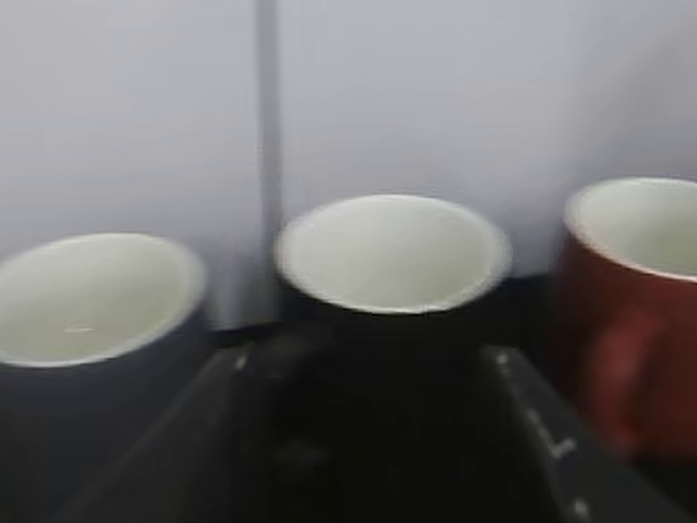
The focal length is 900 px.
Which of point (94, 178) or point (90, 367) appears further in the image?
point (94, 178)

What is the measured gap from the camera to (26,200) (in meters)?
0.382

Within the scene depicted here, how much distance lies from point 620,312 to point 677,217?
2.70 inches

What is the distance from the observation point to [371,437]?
0.314 metres

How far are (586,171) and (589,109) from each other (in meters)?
0.035

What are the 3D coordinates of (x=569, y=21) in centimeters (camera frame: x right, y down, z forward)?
(10.1, -11.0, 40.7)

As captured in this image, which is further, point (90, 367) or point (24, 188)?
point (24, 188)

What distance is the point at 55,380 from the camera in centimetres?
27.4

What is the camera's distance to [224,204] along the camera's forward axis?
0.405 m

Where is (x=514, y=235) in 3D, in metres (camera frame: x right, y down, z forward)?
(0.084, -0.013, 0.459)

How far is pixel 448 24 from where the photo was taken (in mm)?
390

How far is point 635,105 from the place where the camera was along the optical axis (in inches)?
17.40

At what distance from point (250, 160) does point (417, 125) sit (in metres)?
0.078

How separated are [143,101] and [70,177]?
46 millimetres

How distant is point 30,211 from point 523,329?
21.6 cm

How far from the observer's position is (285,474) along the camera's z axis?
316 mm

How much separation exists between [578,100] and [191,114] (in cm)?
18.5

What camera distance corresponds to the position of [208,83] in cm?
37.4

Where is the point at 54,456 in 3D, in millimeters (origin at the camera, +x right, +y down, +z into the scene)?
(-90, 59, 285)

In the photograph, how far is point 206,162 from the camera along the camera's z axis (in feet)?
1.286

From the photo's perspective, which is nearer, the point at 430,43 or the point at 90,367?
the point at 90,367
